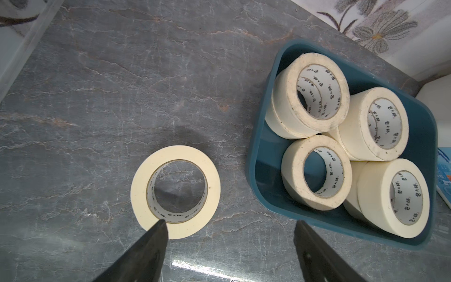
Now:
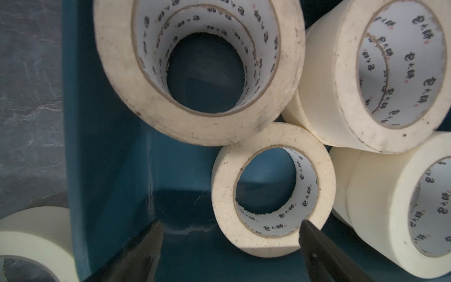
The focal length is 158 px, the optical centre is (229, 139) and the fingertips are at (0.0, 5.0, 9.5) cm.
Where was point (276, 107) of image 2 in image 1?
[337, 123]
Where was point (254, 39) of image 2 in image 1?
[322, 96]
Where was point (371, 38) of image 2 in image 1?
[369, 111]
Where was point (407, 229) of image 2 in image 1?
[389, 200]
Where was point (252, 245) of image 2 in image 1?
[308, 197]
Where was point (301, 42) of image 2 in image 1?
[348, 102]
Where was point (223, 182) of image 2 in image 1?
[299, 157]
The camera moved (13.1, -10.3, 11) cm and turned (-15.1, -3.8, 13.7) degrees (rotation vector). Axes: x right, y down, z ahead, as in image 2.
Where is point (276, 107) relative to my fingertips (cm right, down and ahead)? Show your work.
Same point in image 1: (337, 123)
Lens distortion: small
Corrected for the turn = (337, 123) rotated by (15.1, 3.8, -13.7) degrees = (351, 46)
Disparity in x = 351 - 276 = 75 px
Pixels from centre = 351 - 229 = 122 px
Depth = (focal length * move right - pixels from centre * move ahead) / disparity = (158 * 13.1 - 122 * 11) / 75 = (2069.8 - 1342) / 75 = 727.8 / 75 = 9.7 cm
Right of the camera ~ 2.9 cm
Down from the camera ~ -1.8 cm
From the fingertips = (right, down, depth) - fingertips = (2.9, -1.8, 9.7) - (0.0, 5.0, 9.5) = (2.9, -6.8, 0.2) cm
Would the fingertips close on that exact spot? no
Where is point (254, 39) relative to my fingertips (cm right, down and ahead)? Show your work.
Same point in image 1: (322, 96)
Lens distortion: small
Corrected for the turn = (322, 96) rotated by (15.1, 3.8, -13.7) degrees = (330, 16)
Disparity in x = 330 - 254 = 76 px
Pixels from centre = 330 - 229 = 101 px
Depth = (focal length * move right - pixels from centre * move ahead) / disparity = (158 * 13.1 - 101 * 11) / 76 = (2069.8 - 1111) / 76 = 958.8 / 76 = 12.6 cm
Right of the camera ~ 2.0 cm
Down from the camera ~ -7.5 cm
From the fingertips = (right, down, depth) - fingertips = (2.0, -7.5, 12.6) - (0.0, 5.0, 9.5) = (2.0, -12.5, 3.1) cm
Would the fingertips close on that exact spot? no
